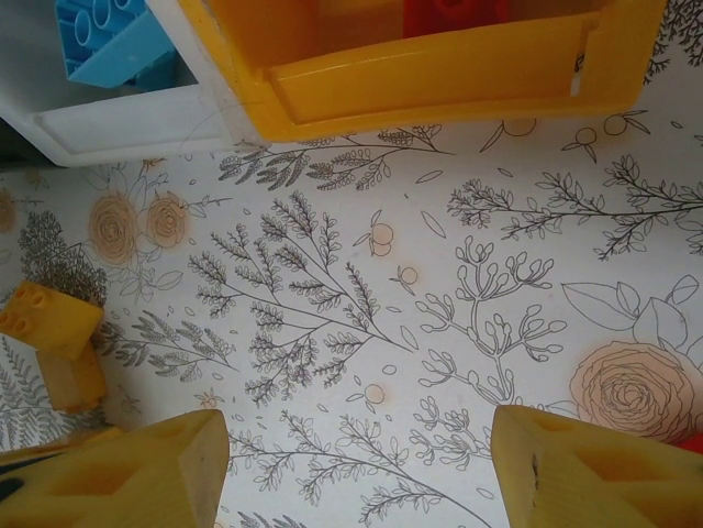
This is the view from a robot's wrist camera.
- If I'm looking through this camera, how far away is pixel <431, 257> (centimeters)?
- about 17.1 centimeters
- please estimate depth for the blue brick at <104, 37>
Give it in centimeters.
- about 16.3 centimeters
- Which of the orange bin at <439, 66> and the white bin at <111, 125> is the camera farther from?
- the white bin
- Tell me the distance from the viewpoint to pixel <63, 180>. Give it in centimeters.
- about 25.5 centimeters
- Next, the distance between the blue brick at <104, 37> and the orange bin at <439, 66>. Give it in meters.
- about 0.131 meters
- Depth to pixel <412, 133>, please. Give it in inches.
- about 6.7 inches
